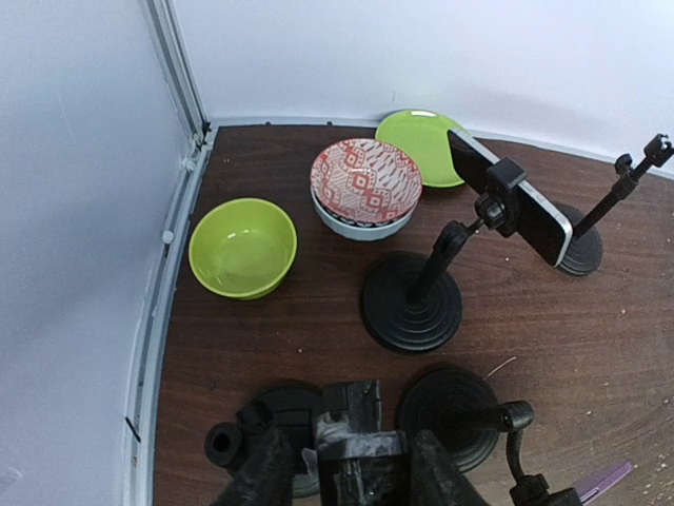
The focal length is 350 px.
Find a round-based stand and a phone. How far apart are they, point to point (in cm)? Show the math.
Round-based stand: at (405, 327), depth: about 35.5 cm
Phone: at (543, 227), depth: about 24.7 cm
Gap across the image: about 13.2 cm
Depth gap = 35.5 - 24.7 = 10.8 cm
Straight-line distance = sqrt(gap across the image^2 + depth gap^2) = sqrt(13.2^2 + 10.8^2) = 17.1 cm
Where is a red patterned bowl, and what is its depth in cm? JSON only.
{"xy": [363, 178], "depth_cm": 41.4}
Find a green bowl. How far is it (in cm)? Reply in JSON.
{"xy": [244, 242], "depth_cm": 39.0}
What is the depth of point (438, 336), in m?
0.35
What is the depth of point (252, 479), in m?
0.07
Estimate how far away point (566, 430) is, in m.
0.32
